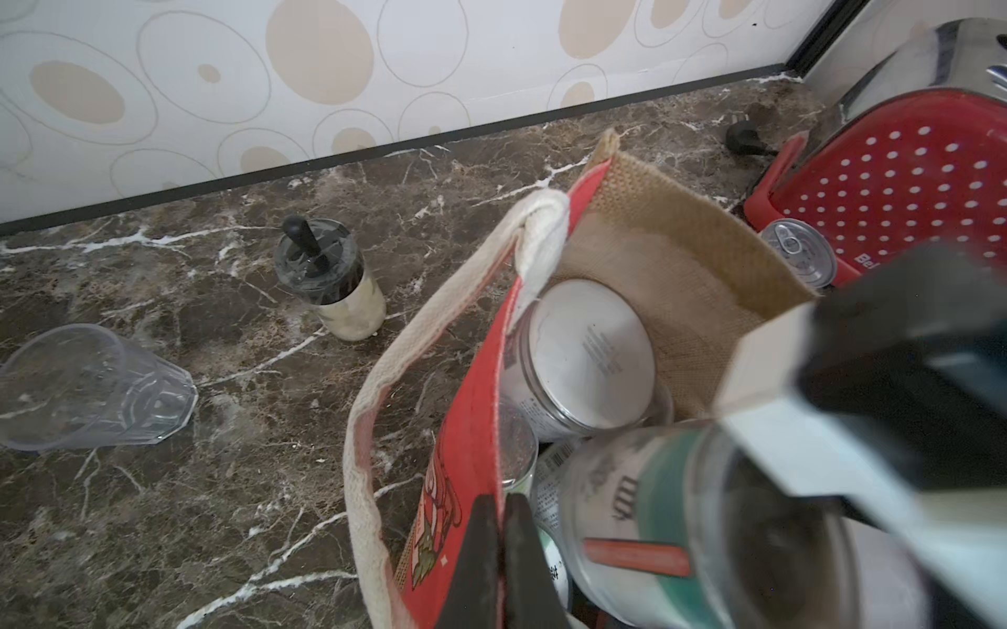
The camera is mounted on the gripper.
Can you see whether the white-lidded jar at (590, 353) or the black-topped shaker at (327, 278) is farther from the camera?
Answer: Farther: the black-topped shaker
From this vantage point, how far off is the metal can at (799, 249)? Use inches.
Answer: Close to 14.0 inches.
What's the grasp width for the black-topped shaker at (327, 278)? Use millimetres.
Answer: Looks like 58 millimetres.
